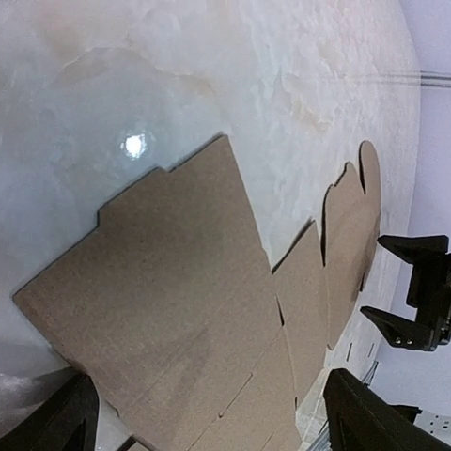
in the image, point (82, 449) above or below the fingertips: Below
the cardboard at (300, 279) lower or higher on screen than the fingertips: Higher
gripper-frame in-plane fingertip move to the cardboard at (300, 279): Right by 62 millimeters, down by 38 millimeters
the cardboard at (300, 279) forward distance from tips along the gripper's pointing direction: 112 millimeters
